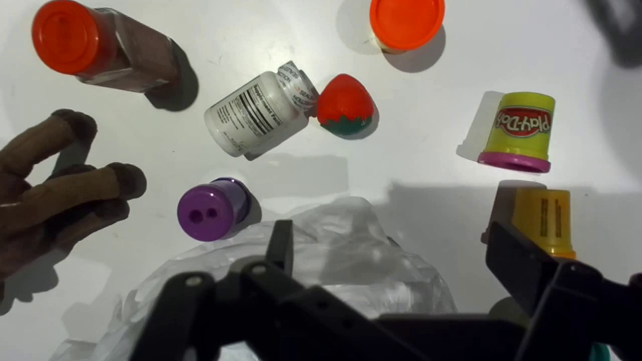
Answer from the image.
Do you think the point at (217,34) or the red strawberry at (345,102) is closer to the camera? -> The red strawberry at (345,102)
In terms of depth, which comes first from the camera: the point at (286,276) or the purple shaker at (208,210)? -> The point at (286,276)
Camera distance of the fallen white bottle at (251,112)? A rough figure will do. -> Around 28 centimeters
